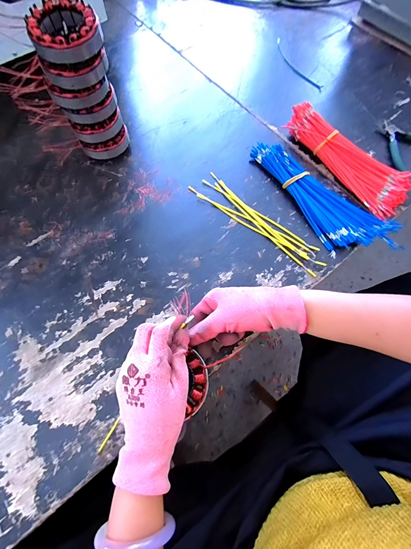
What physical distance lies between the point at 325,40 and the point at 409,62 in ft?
0.67

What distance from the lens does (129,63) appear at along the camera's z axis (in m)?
0.58

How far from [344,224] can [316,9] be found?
67.2cm

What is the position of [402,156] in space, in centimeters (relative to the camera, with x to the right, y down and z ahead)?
(36.3, -21.7, 47.0)

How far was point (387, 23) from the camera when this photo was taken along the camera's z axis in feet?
2.02

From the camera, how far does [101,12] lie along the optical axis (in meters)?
0.52

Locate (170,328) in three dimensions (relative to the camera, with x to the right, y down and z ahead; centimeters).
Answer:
(-3.7, 5.6, 26.7)

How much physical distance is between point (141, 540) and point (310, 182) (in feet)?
1.65

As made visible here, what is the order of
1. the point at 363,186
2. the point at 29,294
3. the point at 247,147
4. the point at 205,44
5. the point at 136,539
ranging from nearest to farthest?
the point at 136,539 → the point at 29,294 → the point at 363,186 → the point at 247,147 → the point at 205,44

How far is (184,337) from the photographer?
0.917 feet

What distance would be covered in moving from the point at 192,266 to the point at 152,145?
0.27 meters

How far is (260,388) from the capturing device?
0.80m

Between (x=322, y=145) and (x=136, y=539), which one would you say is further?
(x=322, y=145)

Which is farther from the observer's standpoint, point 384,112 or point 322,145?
point 384,112

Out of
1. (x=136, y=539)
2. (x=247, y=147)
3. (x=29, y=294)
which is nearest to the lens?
(x=136, y=539)

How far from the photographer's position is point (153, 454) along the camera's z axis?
0.759ft

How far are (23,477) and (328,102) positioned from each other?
80.6 cm

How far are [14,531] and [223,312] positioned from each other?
316 millimetres

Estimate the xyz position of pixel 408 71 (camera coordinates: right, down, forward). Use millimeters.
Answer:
(472, -473, 595)

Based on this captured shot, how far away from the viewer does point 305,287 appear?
38.1cm

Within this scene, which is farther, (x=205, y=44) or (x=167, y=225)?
(x=205, y=44)

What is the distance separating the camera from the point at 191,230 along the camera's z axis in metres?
0.42

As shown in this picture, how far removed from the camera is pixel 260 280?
38.5 cm
